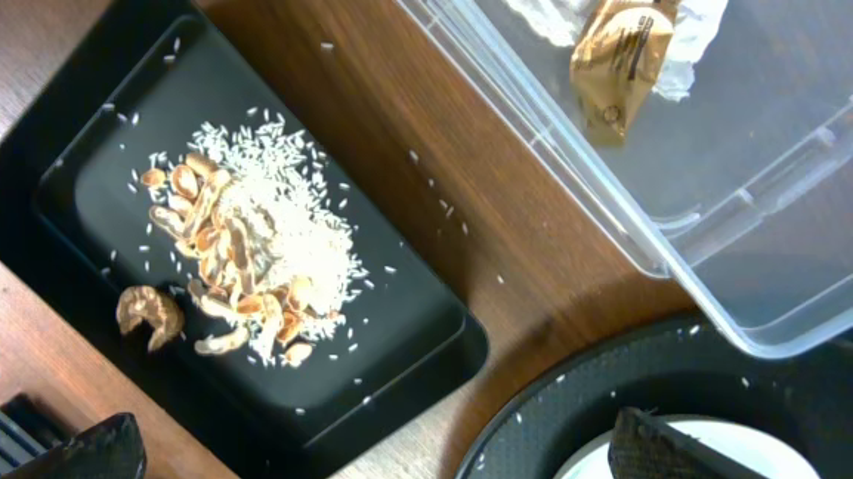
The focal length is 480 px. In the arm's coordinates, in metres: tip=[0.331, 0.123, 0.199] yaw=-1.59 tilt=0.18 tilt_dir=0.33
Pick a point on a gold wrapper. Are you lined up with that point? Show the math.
Gold wrapper: at (618, 58)
Going straight down, the gripper lands at: (402, 227)
Error right in the picture ≈ 0.102 m
Error up in the picture ≈ 0.093 m
Picture right, in the arm's axes = (cos(yaw), sin(yaw)) = (cos(-1.59), sin(-1.59)) = (-0.019, -1.000)
Picture up, in the arm's axes = (-sin(yaw), cos(yaw)) = (1.000, -0.019)
Move = error right × picture right + error up × picture up = 0.102 × (-0.019, -1.000) + 0.093 × (1.000, -0.019) = (0.091, -0.104) m
Target = tip + move = (0.331, 0.123) + (0.091, -0.104) = (0.422, 0.019) m
Length of the move = √(0.091² + (-0.104)²) = 0.138 m
Lined up (within 0.02 m)? 0.138 ≥ 0.02, so no
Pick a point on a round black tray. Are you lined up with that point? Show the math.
Round black tray: at (667, 370)
Going straight down, the gripper lands at: (402, 227)
Error right in the picture ≈ 0.173 m
Error up in the picture ≈ -0.089 m
Picture right, in the arm's axes = (cos(yaw), sin(yaw)) = (cos(-1.59), sin(-1.59)) = (-0.019, -1.000)
Picture up, in the arm's axes = (-sin(yaw), cos(yaw)) = (1.000, -0.019)
Move = error right × picture right + error up × picture up = 0.173 × (-0.019, -1.000) + (-0.089) × (1.000, -0.019) = (-0.092, -0.171) m
Target = tip + move = (0.331, 0.123) + (-0.092, -0.171) = (0.239, -0.048) m
Length of the move = √((-0.092)² + (-0.171)²) = 0.194 m
Lined up (within 0.02 m)? 0.194 ≥ 0.02, so no
